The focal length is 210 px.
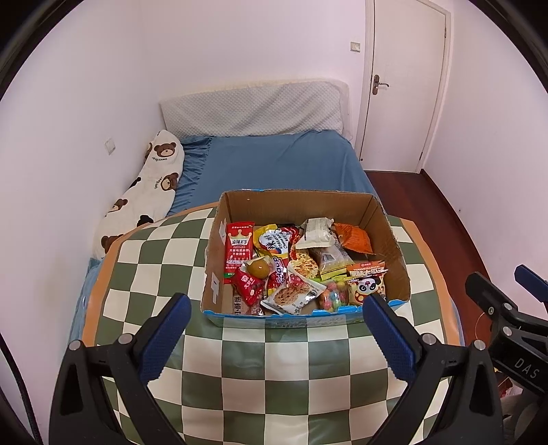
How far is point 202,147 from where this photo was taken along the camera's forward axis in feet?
5.100

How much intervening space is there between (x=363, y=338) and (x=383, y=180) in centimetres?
212.4

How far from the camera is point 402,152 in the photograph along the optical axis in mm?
1984

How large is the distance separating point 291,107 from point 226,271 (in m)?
1.554

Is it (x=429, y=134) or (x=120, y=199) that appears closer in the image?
(x=120, y=199)

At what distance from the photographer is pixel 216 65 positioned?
1241mm

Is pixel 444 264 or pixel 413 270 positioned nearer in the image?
pixel 413 270

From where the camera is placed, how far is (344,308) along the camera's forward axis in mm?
280

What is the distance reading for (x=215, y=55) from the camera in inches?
46.36

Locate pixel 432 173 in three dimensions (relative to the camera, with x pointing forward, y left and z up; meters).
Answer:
(1.852, -1.792, 0.677)

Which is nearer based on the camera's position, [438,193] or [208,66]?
[208,66]

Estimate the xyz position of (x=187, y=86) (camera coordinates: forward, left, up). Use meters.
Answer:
(1.335, 0.728, 1.222)

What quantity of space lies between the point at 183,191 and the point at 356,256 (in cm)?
111.3

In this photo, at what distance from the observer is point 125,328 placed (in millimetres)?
336

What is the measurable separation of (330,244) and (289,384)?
272mm

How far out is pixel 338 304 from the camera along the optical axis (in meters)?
0.359

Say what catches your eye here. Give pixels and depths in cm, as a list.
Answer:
- orange bag (352, 238): 41.6 cm
- bear-print pillow (144, 194): 108.4 cm
- white cookie packet (291, 295): 35.0 cm
- blue sheet (274, 161): 136.1 cm
- panda packet (366, 285): 33.1 cm
- open cardboard box (308, 200): 44.4 cm

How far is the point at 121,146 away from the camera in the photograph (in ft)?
3.290
